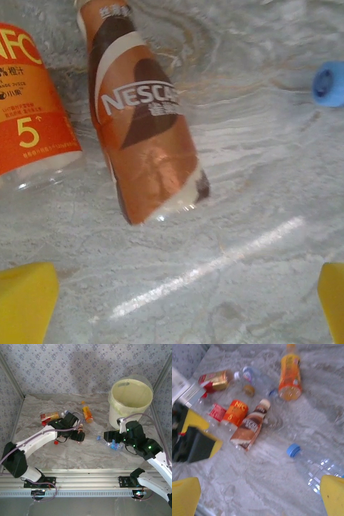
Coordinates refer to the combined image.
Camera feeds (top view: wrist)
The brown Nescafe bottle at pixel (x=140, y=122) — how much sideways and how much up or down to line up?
left by 25 mm; up by 31 mm

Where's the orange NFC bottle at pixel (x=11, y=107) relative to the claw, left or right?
left

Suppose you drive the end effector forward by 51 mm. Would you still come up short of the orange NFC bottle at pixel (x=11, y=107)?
yes

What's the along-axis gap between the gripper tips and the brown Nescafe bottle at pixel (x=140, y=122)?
roughly 79 mm

